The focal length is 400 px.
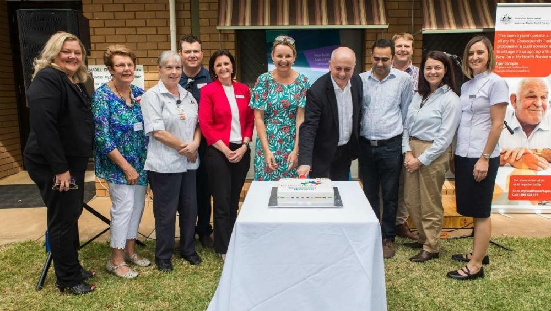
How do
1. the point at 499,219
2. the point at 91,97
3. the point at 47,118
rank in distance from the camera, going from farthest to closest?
the point at 499,219 > the point at 91,97 > the point at 47,118

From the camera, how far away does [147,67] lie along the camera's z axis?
5.21 meters

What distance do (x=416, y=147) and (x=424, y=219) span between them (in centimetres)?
60

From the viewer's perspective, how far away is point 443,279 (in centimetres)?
303

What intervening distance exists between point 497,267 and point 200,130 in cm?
265

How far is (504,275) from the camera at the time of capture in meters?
3.08

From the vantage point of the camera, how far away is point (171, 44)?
503cm

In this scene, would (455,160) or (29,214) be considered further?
(29,214)

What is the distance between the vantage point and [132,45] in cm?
516

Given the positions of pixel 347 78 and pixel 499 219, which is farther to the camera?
pixel 499 219

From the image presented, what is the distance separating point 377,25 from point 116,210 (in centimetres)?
341

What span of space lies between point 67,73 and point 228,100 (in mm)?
1161

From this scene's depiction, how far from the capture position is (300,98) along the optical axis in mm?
3062

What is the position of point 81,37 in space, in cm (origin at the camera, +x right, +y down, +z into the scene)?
(-163, -99, 338)

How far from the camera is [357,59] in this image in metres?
5.37

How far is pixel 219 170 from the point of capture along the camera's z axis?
10.7ft

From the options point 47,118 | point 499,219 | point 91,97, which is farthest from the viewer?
point 499,219

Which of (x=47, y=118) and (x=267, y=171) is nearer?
(x=47, y=118)

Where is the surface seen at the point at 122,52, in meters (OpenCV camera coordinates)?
(-1.12, -0.75, 2.92)

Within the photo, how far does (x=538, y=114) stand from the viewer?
14.2ft

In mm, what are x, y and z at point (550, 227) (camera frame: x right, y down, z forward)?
(2845, 743, 4145)

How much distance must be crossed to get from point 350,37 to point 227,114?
2799 mm

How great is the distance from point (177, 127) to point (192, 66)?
63cm
